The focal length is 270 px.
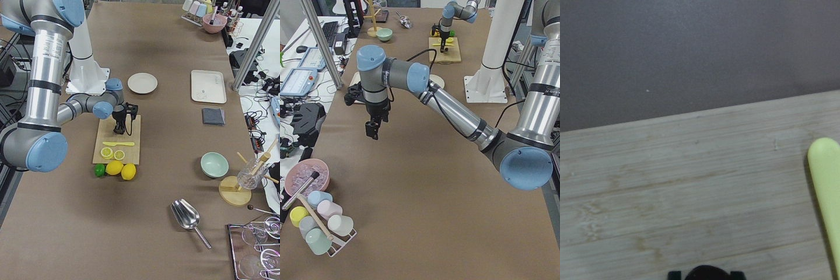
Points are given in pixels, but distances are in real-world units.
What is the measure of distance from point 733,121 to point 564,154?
0.346 feet

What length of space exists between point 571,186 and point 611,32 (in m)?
0.10

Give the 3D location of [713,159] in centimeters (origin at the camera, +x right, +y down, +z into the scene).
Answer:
(0.8, 1.2, 16.9)

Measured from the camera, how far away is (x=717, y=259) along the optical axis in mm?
164

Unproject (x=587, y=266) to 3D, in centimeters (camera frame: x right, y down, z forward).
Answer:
(-6.6, 7.4, 15.4)

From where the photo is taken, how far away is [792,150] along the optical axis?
0.18 m

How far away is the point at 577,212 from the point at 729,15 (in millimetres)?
157

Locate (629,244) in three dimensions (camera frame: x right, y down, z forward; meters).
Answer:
(-0.042, 0.062, 0.158)

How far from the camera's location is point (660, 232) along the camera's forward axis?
161 millimetres

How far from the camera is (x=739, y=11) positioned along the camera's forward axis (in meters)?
0.18

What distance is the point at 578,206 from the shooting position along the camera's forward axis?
0.16m

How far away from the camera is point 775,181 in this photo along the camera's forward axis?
17.3 cm

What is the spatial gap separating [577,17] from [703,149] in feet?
0.38

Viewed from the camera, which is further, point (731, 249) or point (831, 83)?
point (831, 83)

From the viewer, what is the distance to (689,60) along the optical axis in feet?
0.57

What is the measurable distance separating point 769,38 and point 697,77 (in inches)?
2.20

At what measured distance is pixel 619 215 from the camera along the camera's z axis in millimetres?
159

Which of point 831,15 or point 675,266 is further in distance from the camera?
point 831,15

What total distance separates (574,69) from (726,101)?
0.323 ft

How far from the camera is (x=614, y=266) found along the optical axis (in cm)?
15.6
